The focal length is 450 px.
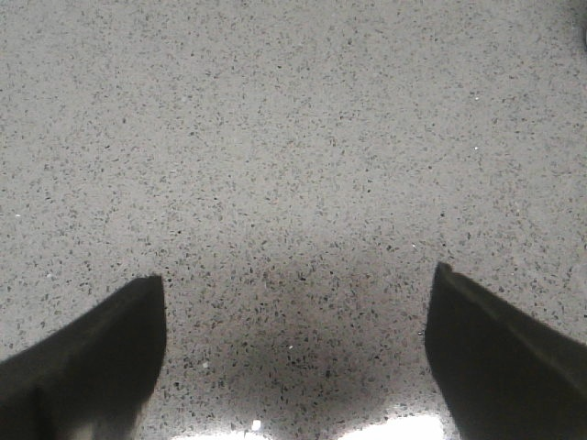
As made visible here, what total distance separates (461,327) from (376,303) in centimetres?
17.5

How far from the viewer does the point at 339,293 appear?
0.880 feet

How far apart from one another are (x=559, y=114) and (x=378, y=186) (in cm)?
13.6

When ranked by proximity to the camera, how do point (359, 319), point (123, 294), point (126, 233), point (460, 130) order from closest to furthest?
point (123, 294) < point (359, 319) < point (126, 233) < point (460, 130)

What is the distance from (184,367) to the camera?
25.6 centimetres

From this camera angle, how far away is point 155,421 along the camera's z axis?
9.69 inches

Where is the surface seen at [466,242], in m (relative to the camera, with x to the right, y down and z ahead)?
(0.106, 0.026, 0.277)

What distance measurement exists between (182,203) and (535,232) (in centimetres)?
22.1

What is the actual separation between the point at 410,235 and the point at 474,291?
189mm

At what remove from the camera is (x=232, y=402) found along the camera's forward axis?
0.25 metres

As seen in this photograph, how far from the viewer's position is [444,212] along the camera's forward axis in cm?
28.5

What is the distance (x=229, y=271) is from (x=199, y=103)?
0.12m

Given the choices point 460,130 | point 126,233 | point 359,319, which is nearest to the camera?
point 359,319

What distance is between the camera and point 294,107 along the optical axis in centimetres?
31.4

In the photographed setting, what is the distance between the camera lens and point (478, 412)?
0.290 feet

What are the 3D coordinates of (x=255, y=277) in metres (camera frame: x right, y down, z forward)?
(-0.024, 0.047, 0.273)

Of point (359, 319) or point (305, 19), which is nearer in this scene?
point (359, 319)

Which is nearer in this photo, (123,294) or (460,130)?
(123,294)

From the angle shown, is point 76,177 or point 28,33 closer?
point 76,177

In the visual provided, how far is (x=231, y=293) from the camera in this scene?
0.27 meters

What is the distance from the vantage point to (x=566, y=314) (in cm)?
26.1

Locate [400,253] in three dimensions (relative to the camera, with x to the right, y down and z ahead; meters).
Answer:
(0.065, 0.033, 0.276)

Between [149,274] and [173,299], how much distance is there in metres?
0.02
